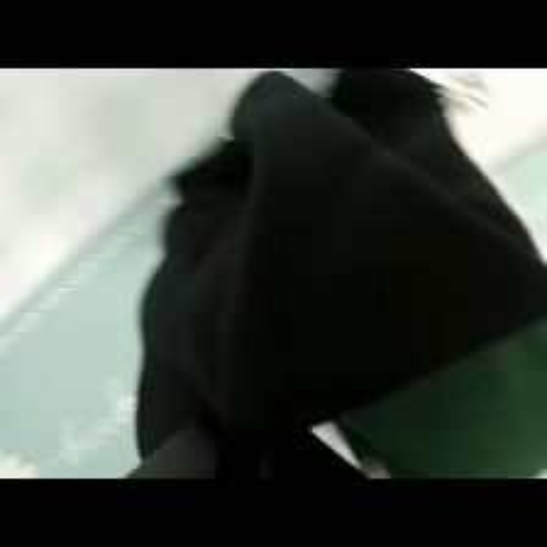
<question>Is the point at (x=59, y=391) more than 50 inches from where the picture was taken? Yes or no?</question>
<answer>no</answer>
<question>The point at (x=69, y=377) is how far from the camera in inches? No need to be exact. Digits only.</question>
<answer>21</answer>
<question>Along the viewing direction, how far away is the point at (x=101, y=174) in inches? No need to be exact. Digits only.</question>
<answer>19</answer>
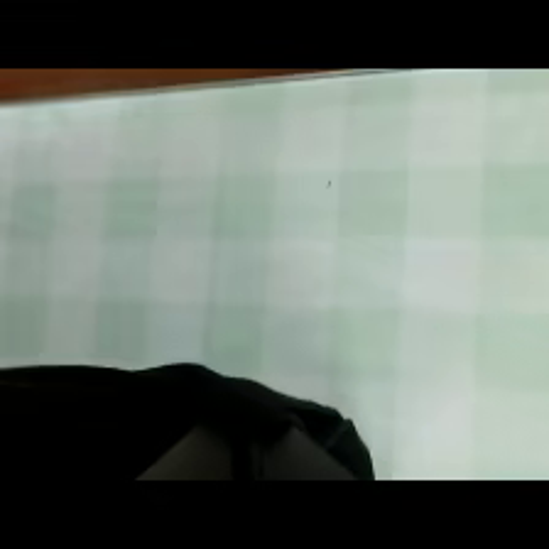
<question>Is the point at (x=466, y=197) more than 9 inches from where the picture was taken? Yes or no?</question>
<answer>yes</answer>
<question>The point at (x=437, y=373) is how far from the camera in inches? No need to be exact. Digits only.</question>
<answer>13</answer>
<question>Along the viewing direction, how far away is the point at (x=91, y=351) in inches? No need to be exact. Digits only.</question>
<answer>15</answer>
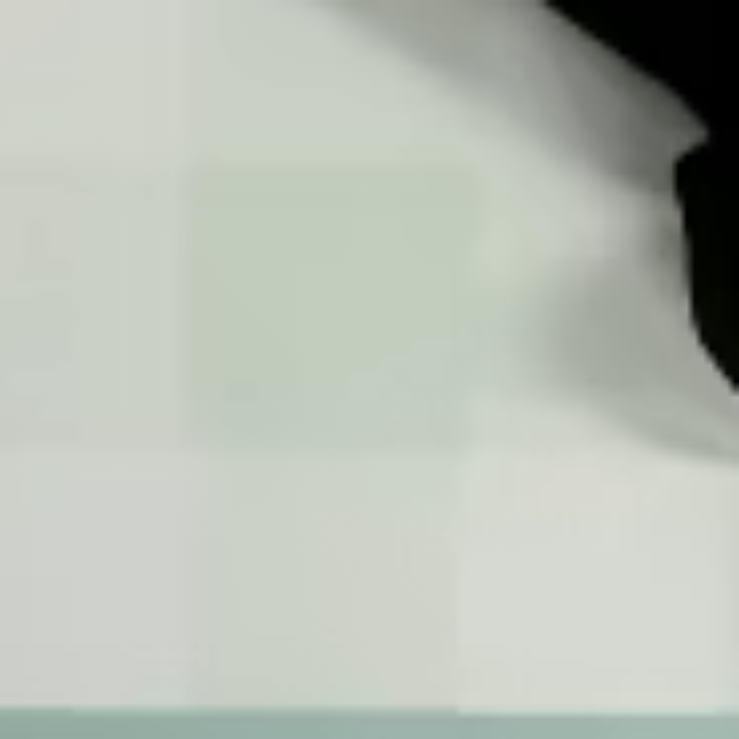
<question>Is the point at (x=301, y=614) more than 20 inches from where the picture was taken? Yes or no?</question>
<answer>no</answer>
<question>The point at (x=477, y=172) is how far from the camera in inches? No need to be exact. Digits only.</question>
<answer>11</answer>
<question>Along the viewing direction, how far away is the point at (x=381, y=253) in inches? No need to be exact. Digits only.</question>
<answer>11</answer>
